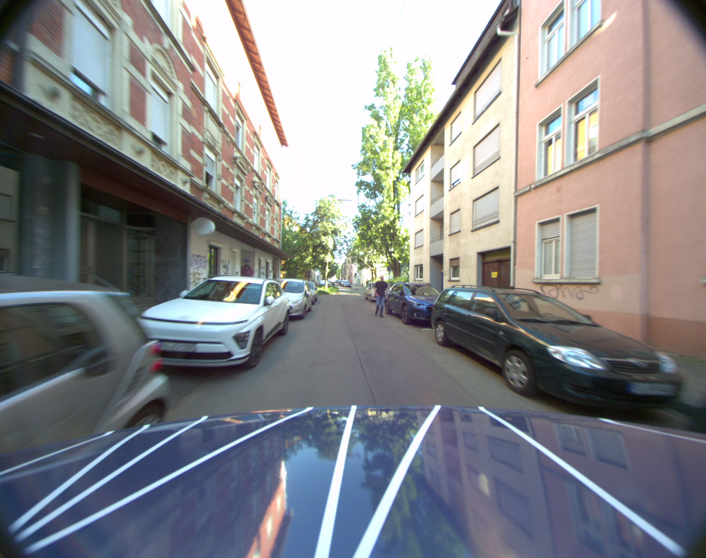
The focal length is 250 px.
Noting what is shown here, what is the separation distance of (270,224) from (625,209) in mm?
18959

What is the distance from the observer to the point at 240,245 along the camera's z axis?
43.5 ft

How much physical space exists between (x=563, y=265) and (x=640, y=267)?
6.05 ft

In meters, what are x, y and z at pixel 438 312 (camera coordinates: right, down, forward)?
(2.11, 0.77, 6.19)

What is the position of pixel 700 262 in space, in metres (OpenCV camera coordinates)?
(6.59, -0.37, 4.72)

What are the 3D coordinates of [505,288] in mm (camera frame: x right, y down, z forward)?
(6448, 281, 10566)

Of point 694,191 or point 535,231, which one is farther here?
point 535,231

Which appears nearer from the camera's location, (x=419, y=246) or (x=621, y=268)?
(x=621, y=268)

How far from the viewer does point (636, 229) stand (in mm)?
5617

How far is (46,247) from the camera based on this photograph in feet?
13.7

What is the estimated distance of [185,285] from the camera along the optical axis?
773 cm

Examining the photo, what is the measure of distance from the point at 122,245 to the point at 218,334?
6.59 meters

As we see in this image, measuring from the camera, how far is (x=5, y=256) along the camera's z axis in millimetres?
3937

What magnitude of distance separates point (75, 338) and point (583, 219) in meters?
10.1

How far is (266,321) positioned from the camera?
5082 mm

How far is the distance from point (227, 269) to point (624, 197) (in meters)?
13.7

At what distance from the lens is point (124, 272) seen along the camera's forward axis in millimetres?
7649

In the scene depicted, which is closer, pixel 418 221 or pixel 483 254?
pixel 483 254

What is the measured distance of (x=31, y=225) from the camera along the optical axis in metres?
4.02

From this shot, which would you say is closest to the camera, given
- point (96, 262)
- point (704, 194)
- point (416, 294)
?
point (704, 194)

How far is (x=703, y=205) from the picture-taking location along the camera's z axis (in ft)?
15.4

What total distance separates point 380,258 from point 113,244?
43697 millimetres

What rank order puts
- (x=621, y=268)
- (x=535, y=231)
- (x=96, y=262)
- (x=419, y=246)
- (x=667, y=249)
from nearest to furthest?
(x=667, y=249)
(x=621, y=268)
(x=96, y=262)
(x=535, y=231)
(x=419, y=246)
